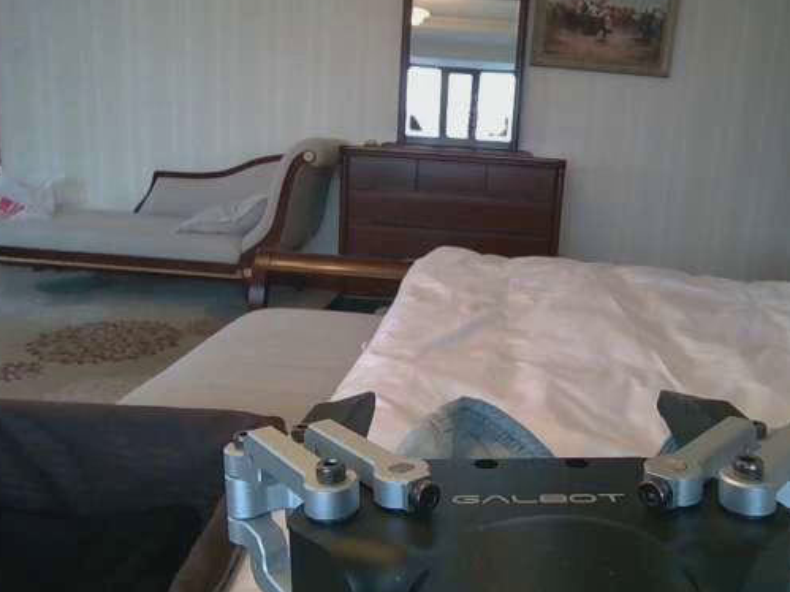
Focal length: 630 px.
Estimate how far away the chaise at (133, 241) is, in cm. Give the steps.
Physical size ≈ 146.5 cm
Endpoints: (29, 263), (325, 201)
Size in the image = √((325 - 29)² + (263 - 201)²) = 302 px
Distance from the camera = focal length × physical size / size in the image = 630 × 146.5 / 302 = 305.6 cm
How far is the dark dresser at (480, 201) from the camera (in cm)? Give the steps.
Physical size ≈ 113.9 cm
Endpoints: (341, 201), (561, 201)
Size in the image = 561 - 341 = 220 px
Distance from the camera = focal length × physical size / size in the image = 630 × 113.9 / 220 = 326.2 cm
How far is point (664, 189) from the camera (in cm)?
373.3
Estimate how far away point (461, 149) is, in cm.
338.6
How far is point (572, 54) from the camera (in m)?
3.58
